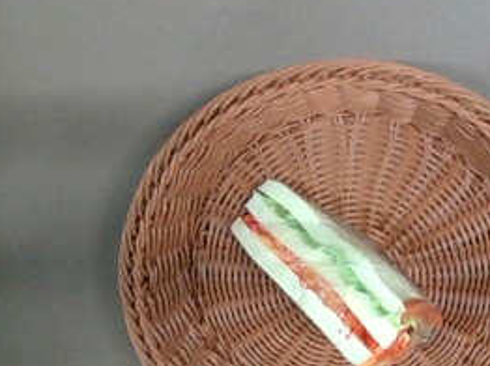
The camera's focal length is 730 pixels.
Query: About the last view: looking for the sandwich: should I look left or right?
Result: right
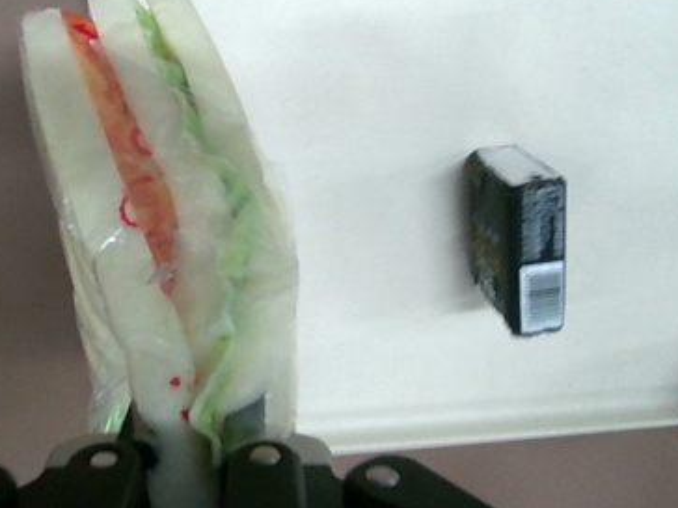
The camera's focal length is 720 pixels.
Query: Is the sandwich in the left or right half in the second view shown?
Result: left
